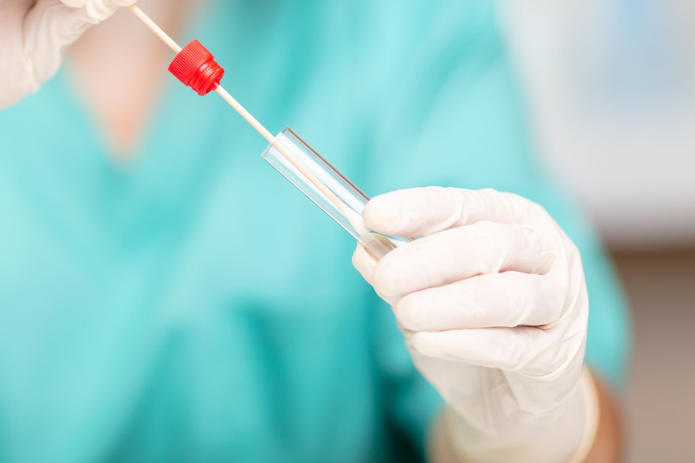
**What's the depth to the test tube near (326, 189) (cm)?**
54.9 cm.

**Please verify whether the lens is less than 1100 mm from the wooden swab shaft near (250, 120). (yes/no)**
Yes.

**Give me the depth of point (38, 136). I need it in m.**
0.778 m.

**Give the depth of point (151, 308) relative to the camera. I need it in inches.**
29.4 in.

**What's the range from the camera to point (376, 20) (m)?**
0.834 m.

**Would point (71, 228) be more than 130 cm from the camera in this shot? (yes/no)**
No.

